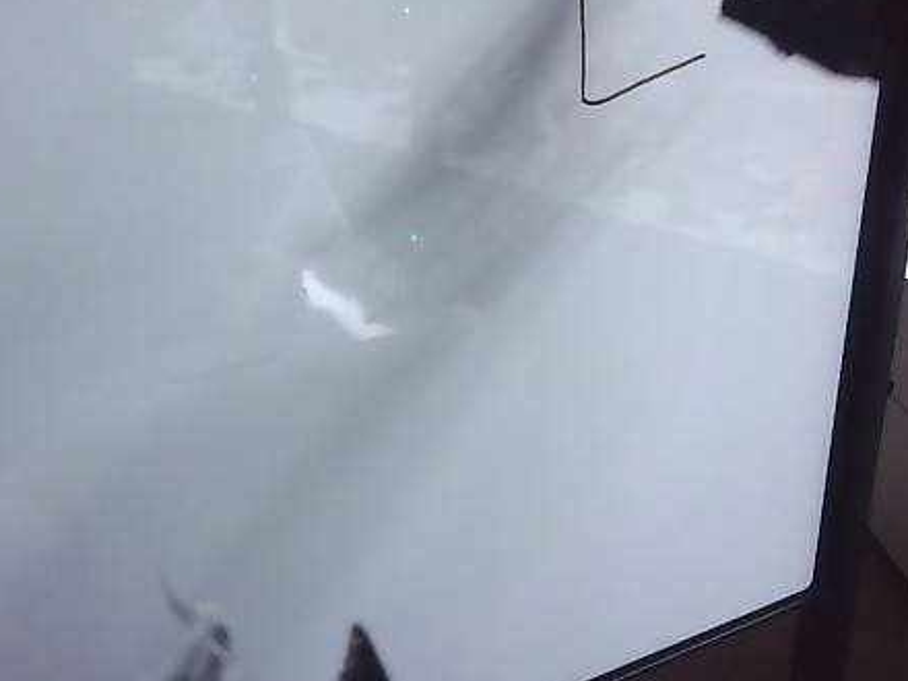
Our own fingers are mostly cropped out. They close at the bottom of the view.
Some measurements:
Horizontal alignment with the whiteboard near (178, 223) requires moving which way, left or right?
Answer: Easy: left.
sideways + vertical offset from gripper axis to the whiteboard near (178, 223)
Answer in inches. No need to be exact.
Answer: It's 4 inches left and 4 inches down in the gripper's frame.
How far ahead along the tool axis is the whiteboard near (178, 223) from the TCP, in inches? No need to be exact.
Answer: Approximately 13 inches.
